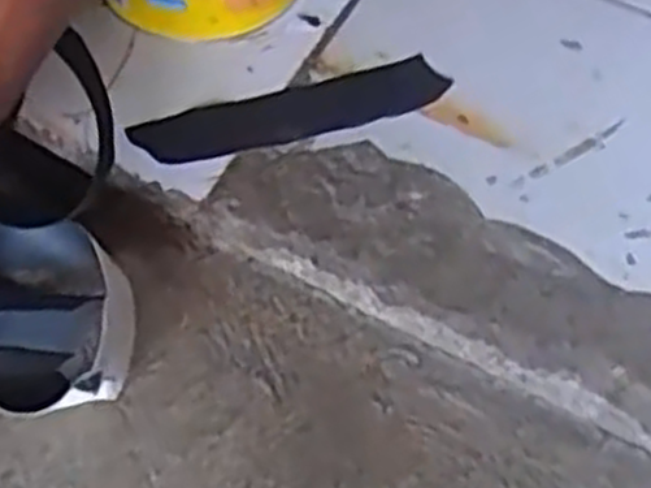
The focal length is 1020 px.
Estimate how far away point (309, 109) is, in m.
0.654
